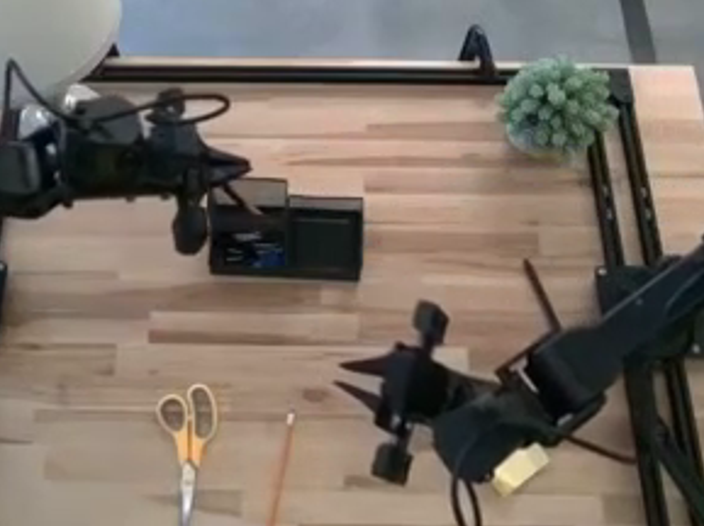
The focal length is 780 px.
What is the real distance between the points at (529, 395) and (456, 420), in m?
0.076
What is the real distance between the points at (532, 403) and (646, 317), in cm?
12.2
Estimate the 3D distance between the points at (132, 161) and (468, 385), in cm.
41.6
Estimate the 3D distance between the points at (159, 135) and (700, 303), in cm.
53.9
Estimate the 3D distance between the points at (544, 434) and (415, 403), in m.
0.114
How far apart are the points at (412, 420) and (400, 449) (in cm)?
5.9
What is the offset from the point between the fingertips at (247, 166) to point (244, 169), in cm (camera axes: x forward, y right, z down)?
-1.1, -0.2, 0.3
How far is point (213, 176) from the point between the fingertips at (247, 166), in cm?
5.7
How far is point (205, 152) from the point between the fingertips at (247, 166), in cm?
6.0
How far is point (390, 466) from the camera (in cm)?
73.6
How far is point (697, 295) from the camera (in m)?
0.651
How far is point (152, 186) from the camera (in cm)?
85.5
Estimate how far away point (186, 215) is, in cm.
83.9
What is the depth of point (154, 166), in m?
0.832
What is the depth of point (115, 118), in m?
0.771
